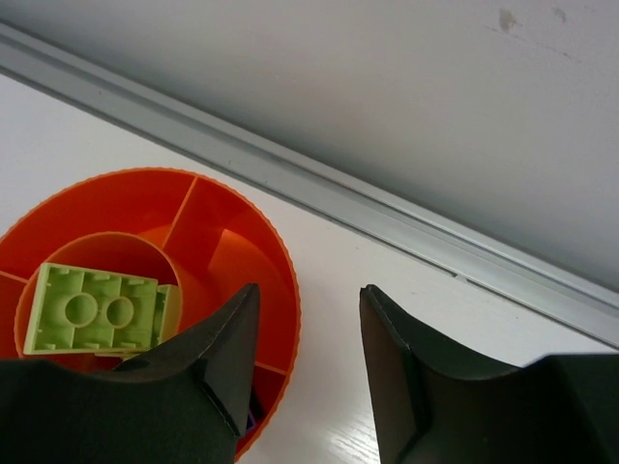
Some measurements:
Input: Do we move right or left to line up with the grey metal rail at <387, 208>?
Output: right
Input: After going 300 mm forward, am I still short of the grey metal rail at <387, 208>?
Output: No
